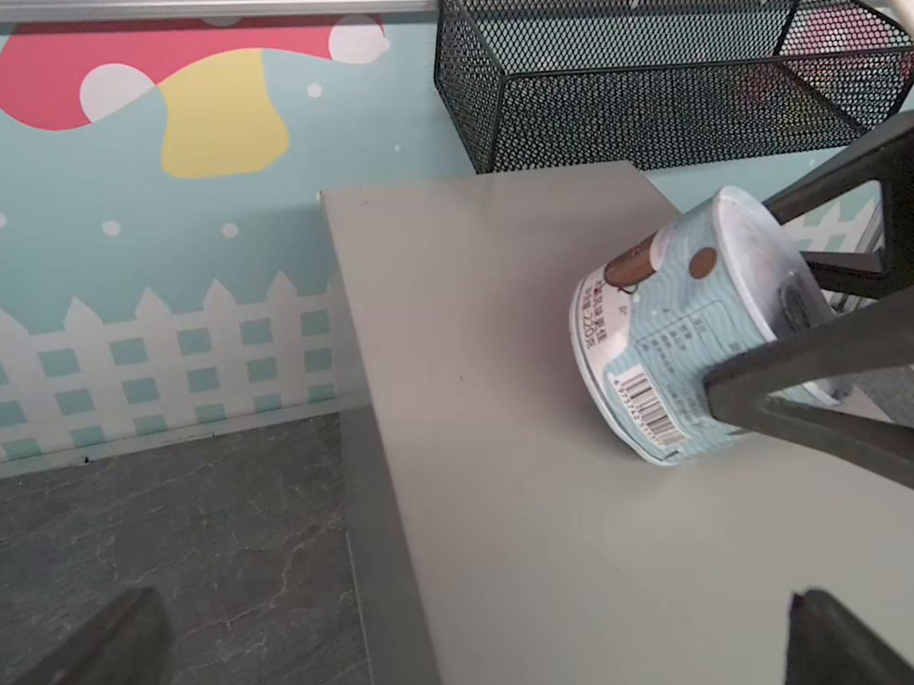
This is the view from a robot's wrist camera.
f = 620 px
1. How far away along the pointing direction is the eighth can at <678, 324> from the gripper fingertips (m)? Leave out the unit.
0.106
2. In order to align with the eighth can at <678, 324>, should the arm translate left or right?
right
